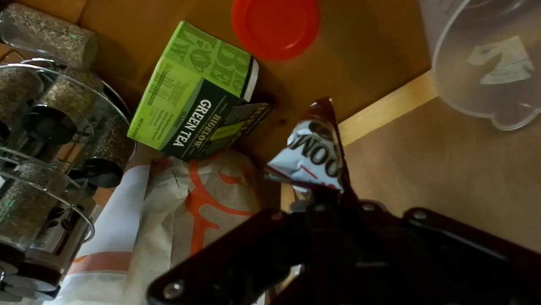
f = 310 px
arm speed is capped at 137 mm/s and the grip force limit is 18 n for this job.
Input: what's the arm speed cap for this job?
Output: 137 mm/s
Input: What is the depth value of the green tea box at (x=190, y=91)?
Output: Roughly 12.7 inches from the viewpoint.
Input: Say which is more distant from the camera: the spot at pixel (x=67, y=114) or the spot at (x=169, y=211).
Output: the spot at (x=169, y=211)
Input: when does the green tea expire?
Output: i can't tell the expiry date from this photo.
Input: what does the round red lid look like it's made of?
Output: plastic, by the look of it
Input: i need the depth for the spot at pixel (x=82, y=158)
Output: Maybe 14.7 inches.
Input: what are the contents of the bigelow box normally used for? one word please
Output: drinking
